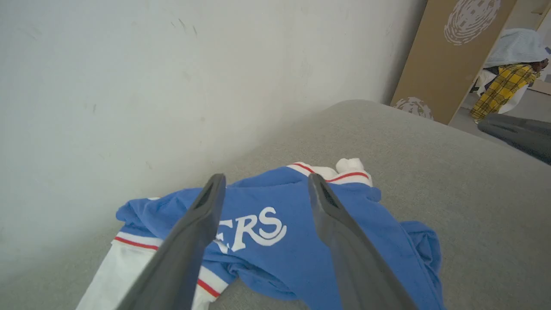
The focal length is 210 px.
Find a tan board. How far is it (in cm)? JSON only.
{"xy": [448, 55], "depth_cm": 73.9}
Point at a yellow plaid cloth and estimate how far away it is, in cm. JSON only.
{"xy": [503, 88], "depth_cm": 100.5}
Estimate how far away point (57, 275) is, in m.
0.23
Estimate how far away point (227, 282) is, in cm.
19.8
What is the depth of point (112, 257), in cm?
23.7
